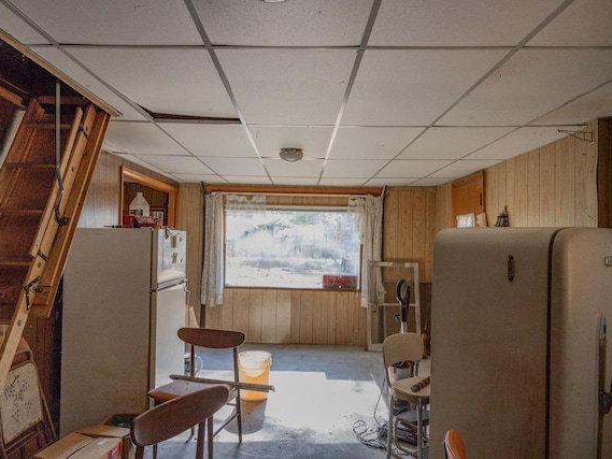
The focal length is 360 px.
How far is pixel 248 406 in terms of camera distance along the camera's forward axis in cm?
336

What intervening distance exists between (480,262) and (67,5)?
1.77m

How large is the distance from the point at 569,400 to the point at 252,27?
5.39ft

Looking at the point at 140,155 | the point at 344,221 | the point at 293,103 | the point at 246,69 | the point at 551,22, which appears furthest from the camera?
the point at 344,221

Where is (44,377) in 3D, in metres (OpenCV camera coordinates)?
(-1.87, 1.06, 2.55)

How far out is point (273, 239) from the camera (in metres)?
5.43

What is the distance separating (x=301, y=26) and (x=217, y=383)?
225cm

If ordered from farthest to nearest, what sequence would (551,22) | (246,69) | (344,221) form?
(344,221)
(246,69)
(551,22)

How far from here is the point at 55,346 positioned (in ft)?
8.56

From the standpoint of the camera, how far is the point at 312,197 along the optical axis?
5367 millimetres

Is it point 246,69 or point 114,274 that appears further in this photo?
point 114,274

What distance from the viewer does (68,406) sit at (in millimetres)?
2522

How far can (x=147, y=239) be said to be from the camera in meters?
2.56

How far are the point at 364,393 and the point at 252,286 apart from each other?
2.31 metres

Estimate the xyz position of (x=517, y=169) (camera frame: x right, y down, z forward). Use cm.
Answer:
(187, -53, 326)

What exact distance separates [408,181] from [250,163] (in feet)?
7.15

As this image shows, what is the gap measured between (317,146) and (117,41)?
5.92 ft

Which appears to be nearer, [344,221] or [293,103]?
[293,103]

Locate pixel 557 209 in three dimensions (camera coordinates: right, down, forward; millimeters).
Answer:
(1840, -150, 2711)

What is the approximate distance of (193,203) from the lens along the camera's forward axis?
5279 mm

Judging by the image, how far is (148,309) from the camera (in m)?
2.53

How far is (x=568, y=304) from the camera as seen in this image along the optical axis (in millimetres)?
1145

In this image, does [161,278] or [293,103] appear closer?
[293,103]
